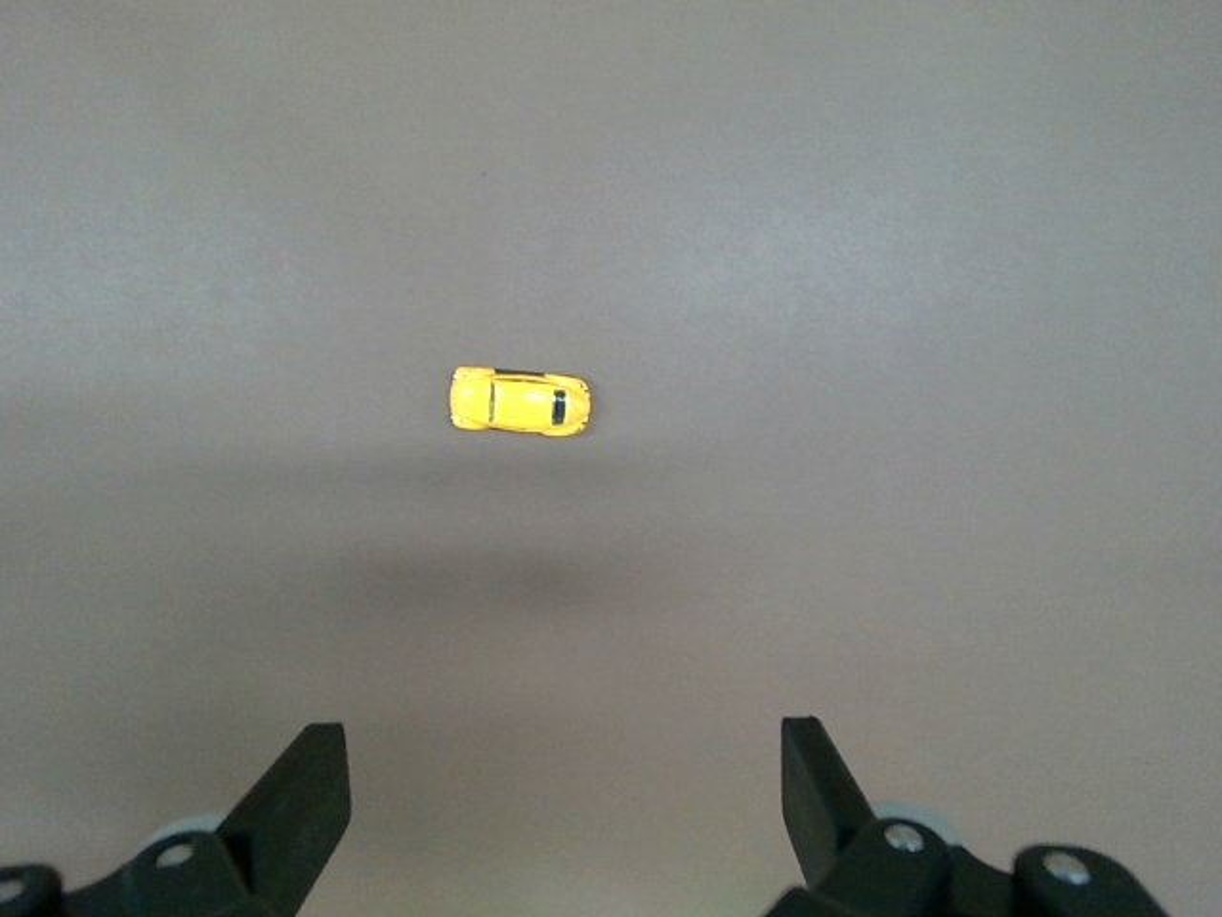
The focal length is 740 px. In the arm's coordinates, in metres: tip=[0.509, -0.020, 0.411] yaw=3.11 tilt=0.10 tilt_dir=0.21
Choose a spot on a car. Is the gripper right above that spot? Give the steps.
Car: pixel (522, 402)
Spot straight below the gripper: (647, 462)
Error right in the picture ≈ -0.092 m
Error up in the picture ≈ 0.050 m
Picture right, in the arm's axes = (cos(yaw), sin(yaw)) = (cos(3.11), sin(3.11)) = (-1.000, 0.032)
Picture up, in the arm's axes = (-sin(yaw), cos(yaw)) = (-0.032, -1.000)
Move = error right × picture right + error up × picture up = -0.092 × (-1.000, 0.032) + 0.050 × (-0.032, -1.000) = (0.090, -0.053) m
Goal = tip + move = (0.509, -0.020) + (0.090, -0.053) = (0.599, -0.073) m
Length of the move = √(0.090² + (-0.053)²) = 0.104 m
Lined up (within 0.02 m)? 0.104 ≥ 0.02, so no
